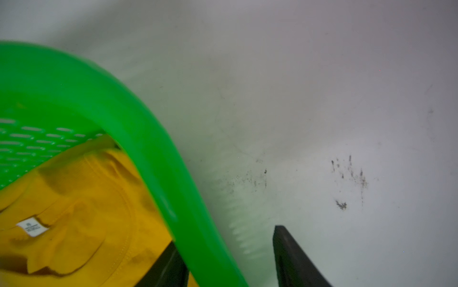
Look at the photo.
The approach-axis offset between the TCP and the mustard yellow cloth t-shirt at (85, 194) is 2.8 cm.
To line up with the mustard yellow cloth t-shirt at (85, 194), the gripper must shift left.
